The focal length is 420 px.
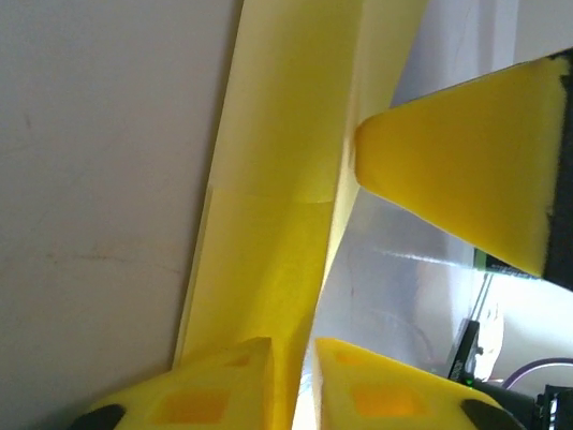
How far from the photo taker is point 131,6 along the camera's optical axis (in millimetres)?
64

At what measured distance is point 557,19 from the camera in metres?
0.48

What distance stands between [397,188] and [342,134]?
0.082 feet

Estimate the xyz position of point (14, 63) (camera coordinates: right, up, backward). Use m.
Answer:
(-0.034, 0.019, -0.052)

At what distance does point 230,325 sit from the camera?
3.50 inches

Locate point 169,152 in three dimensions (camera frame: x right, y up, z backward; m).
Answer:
(-0.021, 0.011, -0.075)

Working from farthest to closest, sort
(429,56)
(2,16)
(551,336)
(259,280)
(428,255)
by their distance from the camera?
1. (551,336)
2. (428,255)
3. (429,56)
4. (259,280)
5. (2,16)

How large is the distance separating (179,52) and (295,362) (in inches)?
2.64

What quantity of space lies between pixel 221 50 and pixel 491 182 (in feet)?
0.18

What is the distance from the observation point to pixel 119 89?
6.4cm

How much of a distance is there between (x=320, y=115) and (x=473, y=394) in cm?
6.5

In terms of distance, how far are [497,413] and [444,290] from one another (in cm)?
26.7

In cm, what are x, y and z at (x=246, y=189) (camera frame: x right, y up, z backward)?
(-0.8, 0.5, -8.9)

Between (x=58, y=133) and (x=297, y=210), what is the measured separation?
53 mm

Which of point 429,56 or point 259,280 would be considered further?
point 429,56

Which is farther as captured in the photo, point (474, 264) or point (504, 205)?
point (474, 264)

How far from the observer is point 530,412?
1.158ft

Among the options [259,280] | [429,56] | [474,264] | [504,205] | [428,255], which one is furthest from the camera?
[474,264]

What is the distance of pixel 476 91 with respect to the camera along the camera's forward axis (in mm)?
71

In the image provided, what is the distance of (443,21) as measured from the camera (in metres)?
0.21

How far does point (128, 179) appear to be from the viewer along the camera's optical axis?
0.225 ft

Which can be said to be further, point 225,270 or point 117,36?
point 225,270

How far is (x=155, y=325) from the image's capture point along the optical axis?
0.08 m
